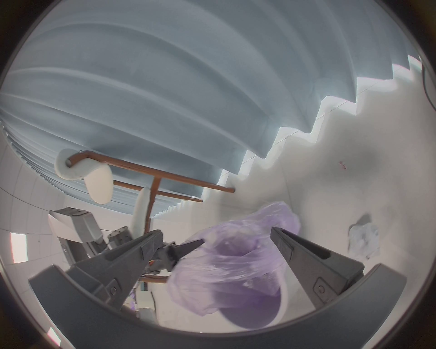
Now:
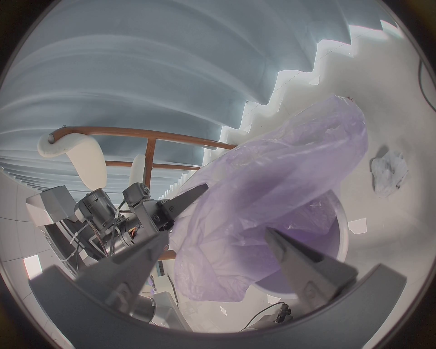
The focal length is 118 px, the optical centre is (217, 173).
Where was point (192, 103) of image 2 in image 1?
[197, 150]
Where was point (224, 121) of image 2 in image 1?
[224, 167]
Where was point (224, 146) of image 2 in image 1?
[223, 189]
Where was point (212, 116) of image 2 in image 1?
[214, 162]
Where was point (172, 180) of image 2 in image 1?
[172, 203]
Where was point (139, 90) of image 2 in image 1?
[152, 133]
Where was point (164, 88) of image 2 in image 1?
[174, 135]
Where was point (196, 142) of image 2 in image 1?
[197, 184]
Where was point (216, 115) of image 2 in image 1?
[218, 161]
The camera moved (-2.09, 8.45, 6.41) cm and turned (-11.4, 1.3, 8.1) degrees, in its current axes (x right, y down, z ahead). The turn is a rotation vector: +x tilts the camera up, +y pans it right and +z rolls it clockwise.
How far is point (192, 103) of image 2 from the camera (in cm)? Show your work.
Same point in image 1: (197, 150)
Lens distortion: too large to triangulate
Depth: about 40.7 cm
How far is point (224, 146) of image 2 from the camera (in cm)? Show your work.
Same point in image 1: (223, 189)
Lens distortion: small
With the camera's turn undone = (223, 189) rotated by (11.4, -1.3, -8.1) degrees = (221, 165)
Disparity in y = 165 - 146 = 19 px
Pixels from centre = 165 - 173 = -8 px
Depth = (focal length * move down - pixels from centre * move ahead) / disparity = (118 * 8.45 - (-8) * 6.41) / 19 = (997.1 - (-51.28)) / 19 = 1048.38 / 19 = 55.2 cm
